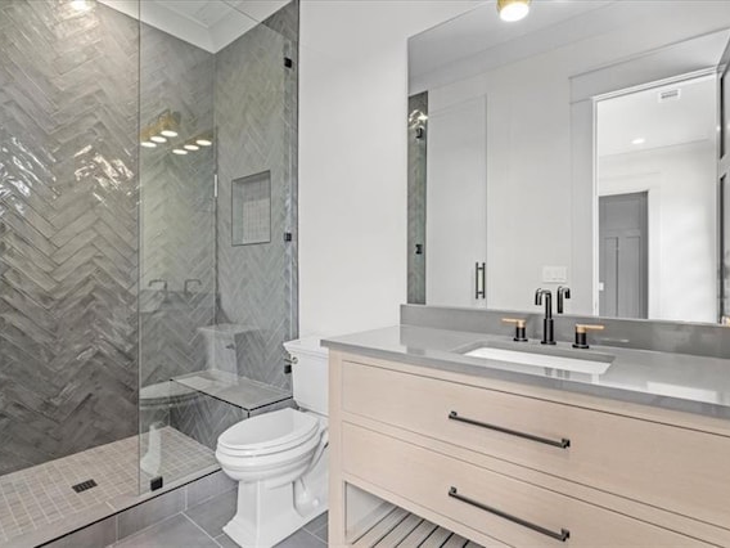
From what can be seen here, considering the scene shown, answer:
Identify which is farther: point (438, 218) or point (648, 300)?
point (438, 218)

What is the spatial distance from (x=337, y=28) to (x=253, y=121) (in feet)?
2.71

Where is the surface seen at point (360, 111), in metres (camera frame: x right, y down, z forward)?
(-0.02, -0.84, 2.05)

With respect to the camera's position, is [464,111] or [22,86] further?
[22,86]

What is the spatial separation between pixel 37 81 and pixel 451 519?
292cm

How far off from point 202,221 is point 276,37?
4.22ft

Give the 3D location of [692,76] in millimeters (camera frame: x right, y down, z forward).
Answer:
(994, -600, 1210)

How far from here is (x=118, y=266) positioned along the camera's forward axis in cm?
253

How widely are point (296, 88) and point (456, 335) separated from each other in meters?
1.81

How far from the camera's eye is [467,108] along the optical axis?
168 centimetres

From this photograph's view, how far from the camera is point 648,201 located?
49.5 inches

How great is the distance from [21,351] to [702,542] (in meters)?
2.90

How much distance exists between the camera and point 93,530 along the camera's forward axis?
1.64 m

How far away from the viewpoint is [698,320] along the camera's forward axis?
1181 millimetres

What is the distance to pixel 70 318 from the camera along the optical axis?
7.68 ft

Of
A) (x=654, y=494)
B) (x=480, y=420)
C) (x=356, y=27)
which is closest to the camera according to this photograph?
(x=654, y=494)

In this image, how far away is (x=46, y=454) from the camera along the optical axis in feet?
7.34

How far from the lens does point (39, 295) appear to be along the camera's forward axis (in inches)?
88.0

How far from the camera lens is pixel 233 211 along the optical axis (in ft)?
8.87

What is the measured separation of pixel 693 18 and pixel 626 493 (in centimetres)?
136

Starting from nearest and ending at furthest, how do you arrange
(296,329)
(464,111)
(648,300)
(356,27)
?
(648,300), (464,111), (356,27), (296,329)

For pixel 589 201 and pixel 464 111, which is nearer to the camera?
pixel 589 201

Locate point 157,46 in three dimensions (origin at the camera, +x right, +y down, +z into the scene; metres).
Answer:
(-1.31, -1.43, 2.50)
